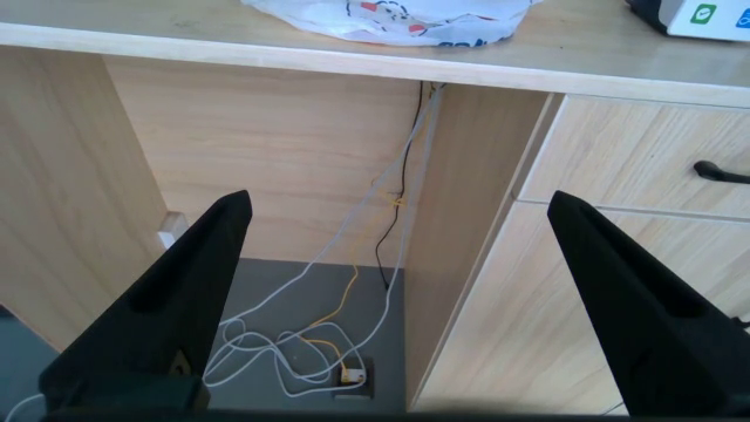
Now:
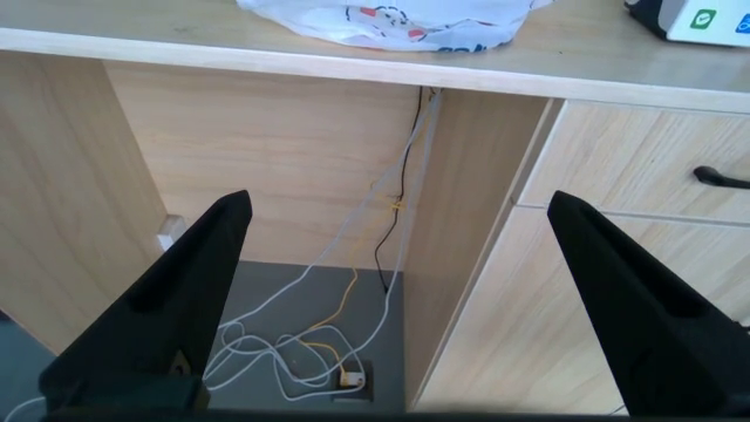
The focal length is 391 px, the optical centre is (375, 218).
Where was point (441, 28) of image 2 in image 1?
[441, 23]
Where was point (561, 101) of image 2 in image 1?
[562, 96]
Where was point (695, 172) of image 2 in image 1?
[695, 167]
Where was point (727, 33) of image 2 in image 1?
[727, 28]
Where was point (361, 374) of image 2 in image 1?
[362, 371]
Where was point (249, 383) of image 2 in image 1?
[250, 380]
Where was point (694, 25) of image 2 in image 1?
[694, 20]
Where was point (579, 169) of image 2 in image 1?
[579, 164]
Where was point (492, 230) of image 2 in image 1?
[493, 226]
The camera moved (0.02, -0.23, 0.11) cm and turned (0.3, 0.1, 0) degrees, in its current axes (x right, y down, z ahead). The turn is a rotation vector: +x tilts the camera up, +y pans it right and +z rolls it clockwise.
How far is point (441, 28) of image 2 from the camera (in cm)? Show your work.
In image 1: (441, 23)
Lens distortion: small
Without the rotation = (441, 23) rotated by (-0.3, -0.1, 0) degrees = (440, 26)
Parallax in y = 26 − 28 = -2 px, too small to triangulate
Estimated depth ≈ 29.9 cm
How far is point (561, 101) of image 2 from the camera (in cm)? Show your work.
In image 1: (562, 96)
Lens distortion: small
Without the rotation = (562, 96) rotated by (-0.3, -0.1, 0) degrees = (561, 98)
Parallax in y = 98 − 101 = -3 px, too small to triangulate
Estimated depth ≈ 34.2 cm
